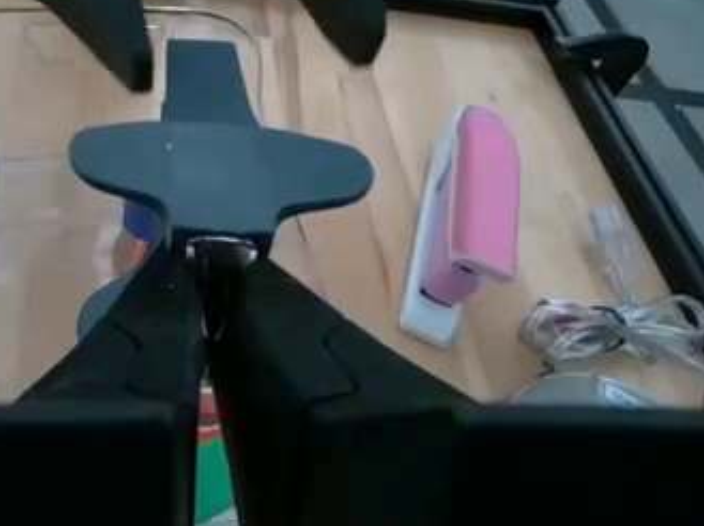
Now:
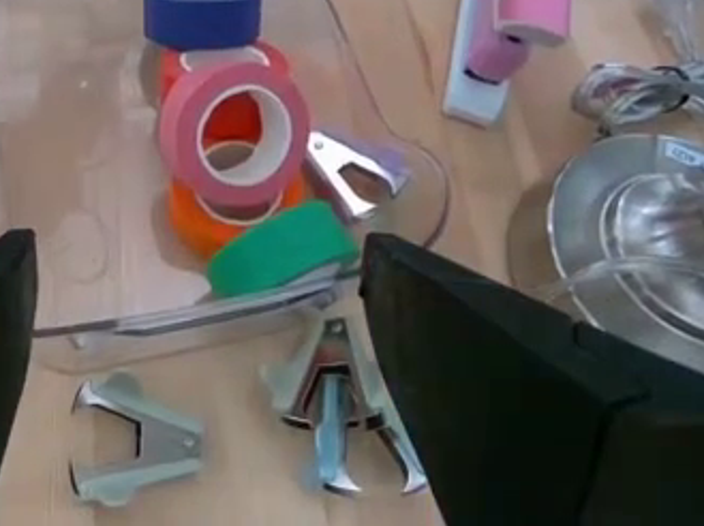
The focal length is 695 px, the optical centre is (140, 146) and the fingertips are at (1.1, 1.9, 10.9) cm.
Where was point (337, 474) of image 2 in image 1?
out of view
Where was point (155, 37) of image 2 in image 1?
[131, 229]
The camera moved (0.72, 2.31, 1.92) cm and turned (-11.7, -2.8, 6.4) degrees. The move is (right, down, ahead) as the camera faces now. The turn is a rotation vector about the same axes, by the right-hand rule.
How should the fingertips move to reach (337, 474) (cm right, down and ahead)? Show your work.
Match in image 1: out of view, so can't triangulate
Depth by eye ≈ 27.7 cm
Right of the camera = (x − centre x) × depth / focal length = (337 − 140) × 27.7 / 695 = 7.9 cm
Down from the camera = (y − centre y) × depth / focal length = (474 − 146) × 27.7 / 695 = 13.1 cm
Offset = (right, down, depth) − fingertips = (7.9, 13.1, 27.7) − (1.1, 1.9, 10.9) = (6.8, 11.2, 16.8) cm
Would closing now pinch that exact spot? no
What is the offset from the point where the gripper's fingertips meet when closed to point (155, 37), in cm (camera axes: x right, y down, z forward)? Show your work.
Match in image 1: (131, 229)
Lens distortion: small
Corrected for the turn = (131, 229) rotated by (11.7, 2.8, -6.4) degrees = (166, 85)
Parallax in y = 85 − 37 = 48 px
Pixels from centre = 85 − 146 = -61 px
Depth = (focal length × move down − pixels from centre × move ahead) / parallax = (695 × 2.31 − (-61) × 1.92) / 48 = (1605.45 − (-117.12)) / 48 = 1722.57 / 48 = 35.9 cm
Right of the camera = (x − centre x) × depth / focal length = (155 − 140) × 35.9 / 695 = 0.8 cm
Down from the camera = (y − centre y) × depth / focal length = (37 − 146) × 35.9 / 695 = -5.6 cm
Offset = (right, down, depth) − fingertips = (0.8, -5.6, 35.9) − (1.1, 1.9, 10.9) = (-0.3, -7.5, 25.0) cm
Would closing now pinch that exact spot? no
